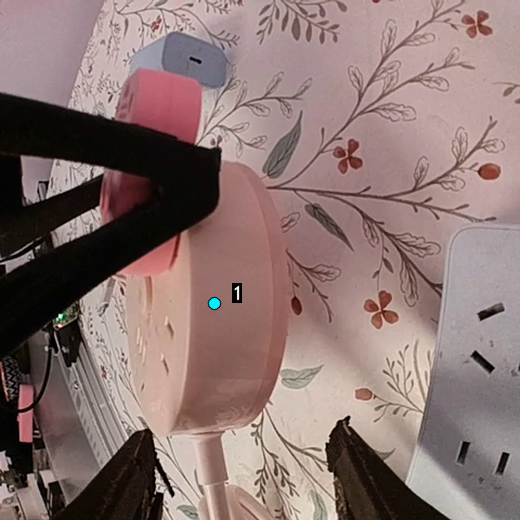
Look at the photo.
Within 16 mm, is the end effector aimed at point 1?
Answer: No.
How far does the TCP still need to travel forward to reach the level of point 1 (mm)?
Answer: 16 mm.
